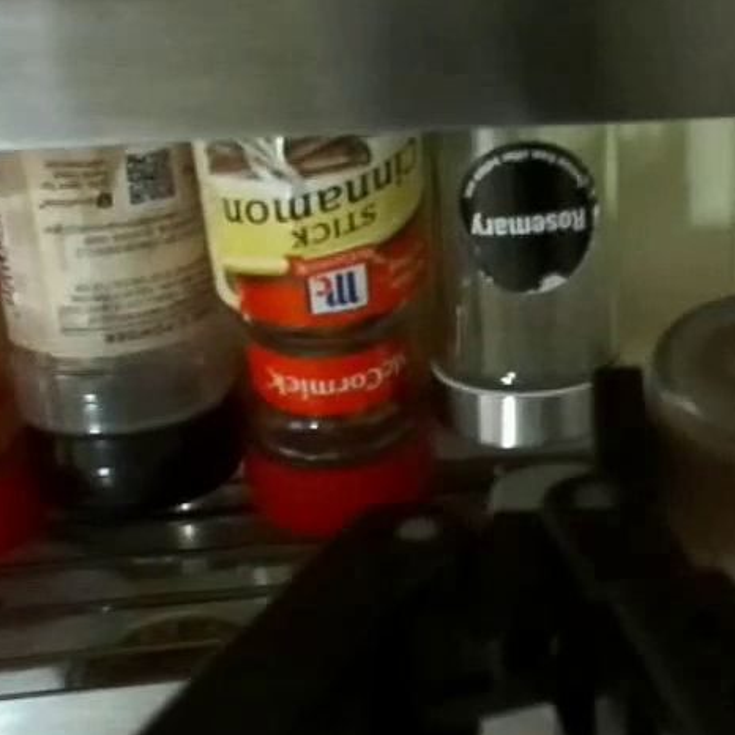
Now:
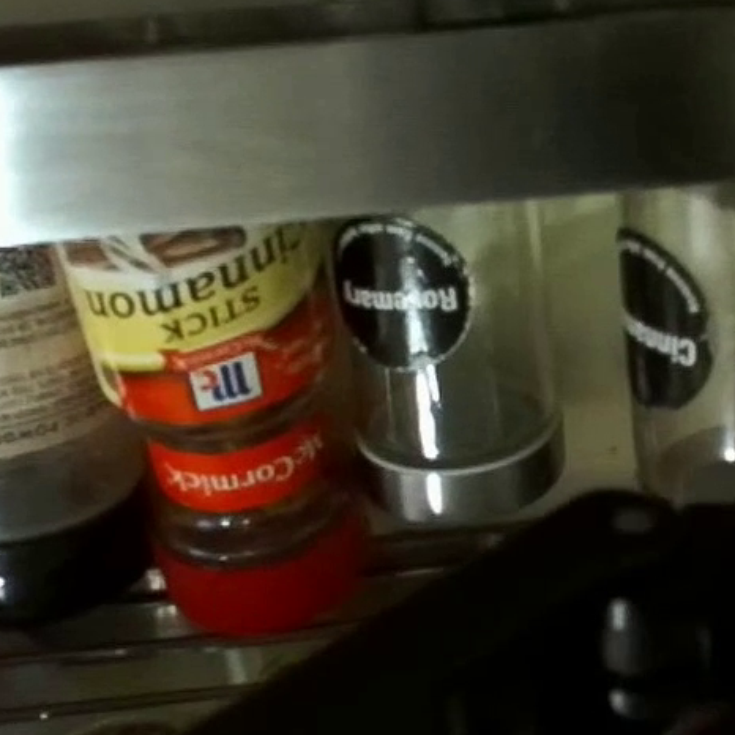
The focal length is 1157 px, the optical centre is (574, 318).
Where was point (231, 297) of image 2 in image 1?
[352, 211]
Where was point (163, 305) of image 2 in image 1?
[294, 213]
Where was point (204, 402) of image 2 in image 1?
[317, 307]
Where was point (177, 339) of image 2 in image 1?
[302, 246]
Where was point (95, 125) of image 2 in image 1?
[261, 41]
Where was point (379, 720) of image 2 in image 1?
on the gripper
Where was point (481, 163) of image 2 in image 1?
[581, 89]
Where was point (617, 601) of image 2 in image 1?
on the gripper
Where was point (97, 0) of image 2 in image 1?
out of view
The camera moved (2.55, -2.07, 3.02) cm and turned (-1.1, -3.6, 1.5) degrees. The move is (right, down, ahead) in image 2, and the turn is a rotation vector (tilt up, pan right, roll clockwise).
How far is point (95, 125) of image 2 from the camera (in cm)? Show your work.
Same point in image 1: (261, 41)
Lens distortion: small
Corrected for the turn = (261, 41) rotated by (1.1, 3.6, -1.5) degrees = (329, 29)
Parallax in x = 329 - 95 = 234 px
Pixels from centre = 329 - 574 = -245 px
Depth = (focal length * move right - pixels from centre * move ahead) / parallax = (1157 * 2.55 - (-245) * 3.02) / 234 = (2950.35 - (-739.9)) / 234 = 3690.25 / 234 = 15.8 cm
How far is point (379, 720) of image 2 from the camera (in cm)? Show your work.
Same point in image 1: it moves with the camera, so can't triangulate
Depth ≈ 9.1 cm
